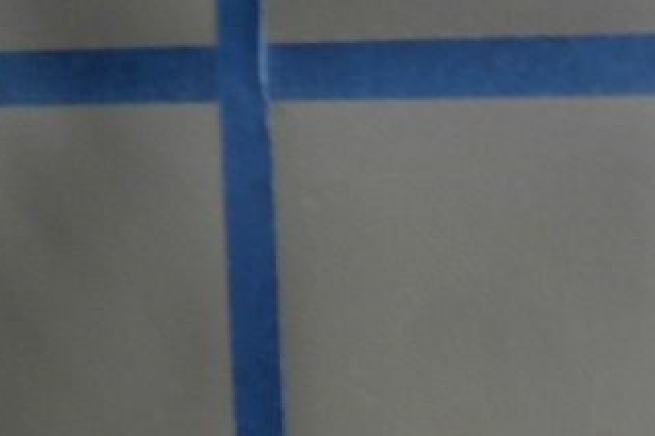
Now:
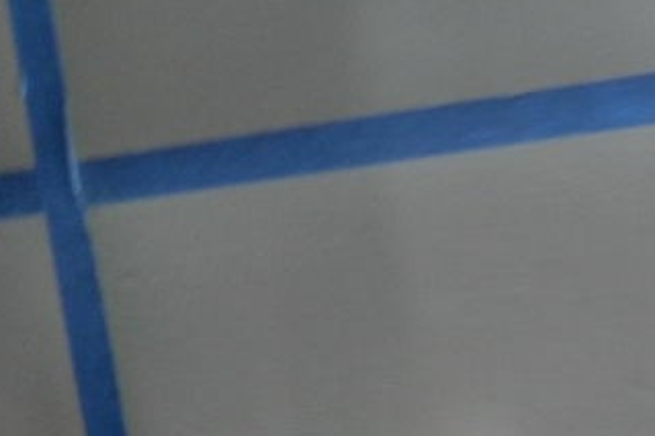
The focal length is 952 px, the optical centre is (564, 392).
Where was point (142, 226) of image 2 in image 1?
[336, 134]
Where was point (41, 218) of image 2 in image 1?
[215, 107]
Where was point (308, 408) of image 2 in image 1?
[506, 383]
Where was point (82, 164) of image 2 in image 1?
[274, 49]
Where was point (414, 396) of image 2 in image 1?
[639, 387]
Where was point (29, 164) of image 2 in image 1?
[209, 41]
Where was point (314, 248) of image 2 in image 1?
[545, 190]
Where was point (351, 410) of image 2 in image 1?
[558, 393]
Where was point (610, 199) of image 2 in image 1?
out of view
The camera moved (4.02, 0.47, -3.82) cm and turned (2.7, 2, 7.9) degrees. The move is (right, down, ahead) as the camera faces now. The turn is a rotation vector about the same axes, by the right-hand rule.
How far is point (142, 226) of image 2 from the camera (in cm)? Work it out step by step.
Same point in image 1: (336, 134)
Lens distortion: small
With the camera's turn undone = (336, 134) rotated by (-2.7, -2, -7.9) degrees = (273, 215)
Disparity in x = 273 - 142 = 131 px
Pixels from centre = 273 - 564 = -291 px
Depth = (focal length · move right - pixels from centre · move ahead) / disparity = (952 · 4.02 - (-291) · (-3.82)) / 131 = (3827.04 - 1111.62) / 131 = 2715.42 / 131 = 20.7 cm
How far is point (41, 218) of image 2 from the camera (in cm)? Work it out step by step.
Same point in image 1: (215, 107)
Lens distortion: small
With the camera's turn undone = (215, 107) rotated by (-2.7, -2, -7.9) degrees = (148, 204)
Disparity in x = 148 - 41 = 107 px
Pixels from centre = 148 - 564 = -416 px
Depth = (focal length · move right - pixels from centre · move ahead) / disparity = (952 · 4.02 - (-416) · (-3.82)) / 107 = (3827.04 - 1589.12) / 107 = 2237.92 / 107 = 20.9 cm
